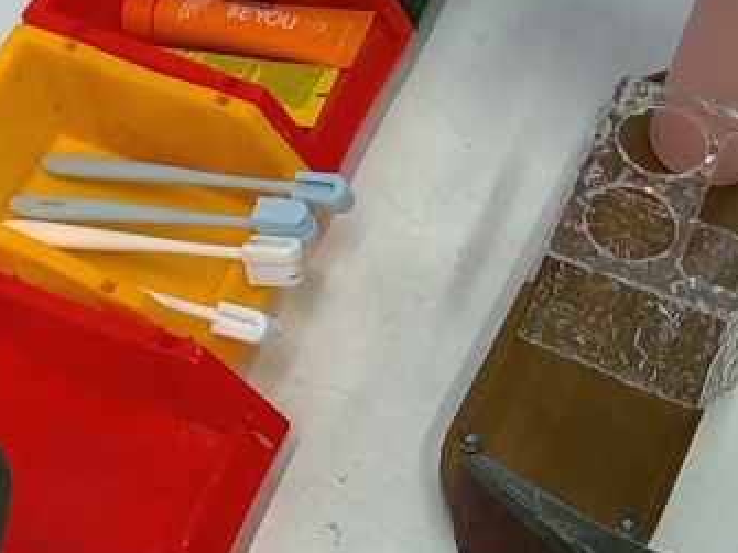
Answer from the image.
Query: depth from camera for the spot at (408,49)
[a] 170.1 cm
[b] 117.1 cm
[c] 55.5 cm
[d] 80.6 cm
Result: [c] 55.5 cm
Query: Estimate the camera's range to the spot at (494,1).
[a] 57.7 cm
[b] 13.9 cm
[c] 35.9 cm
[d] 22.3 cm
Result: [a] 57.7 cm
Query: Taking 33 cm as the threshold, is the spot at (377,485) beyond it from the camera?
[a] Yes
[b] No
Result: [a] Yes
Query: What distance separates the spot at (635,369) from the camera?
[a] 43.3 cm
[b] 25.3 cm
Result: [a] 43.3 cm
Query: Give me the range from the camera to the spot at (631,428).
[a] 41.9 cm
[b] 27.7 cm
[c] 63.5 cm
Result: [a] 41.9 cm
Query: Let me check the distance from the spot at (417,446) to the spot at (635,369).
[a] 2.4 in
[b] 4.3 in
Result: [b] 4.3 in
